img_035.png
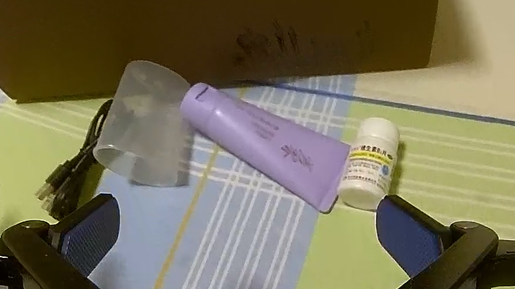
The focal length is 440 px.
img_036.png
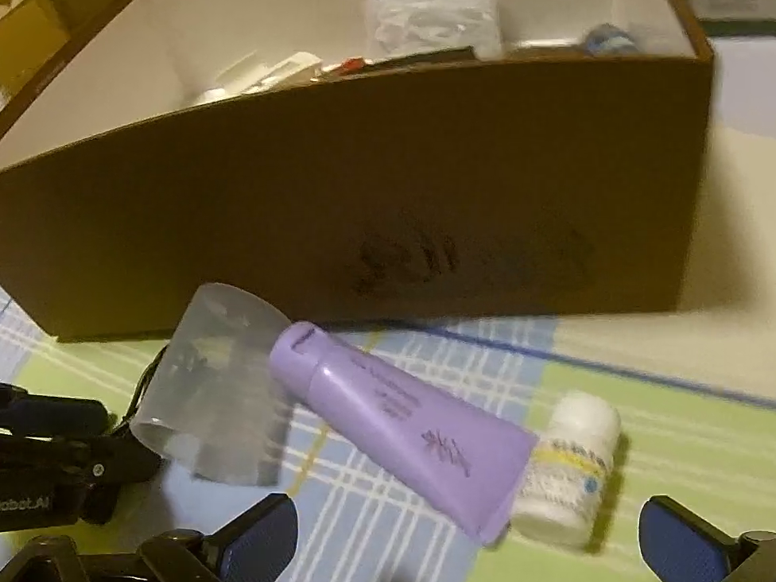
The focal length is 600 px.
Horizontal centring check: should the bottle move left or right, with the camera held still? left
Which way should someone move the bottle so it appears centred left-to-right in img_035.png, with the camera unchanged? left
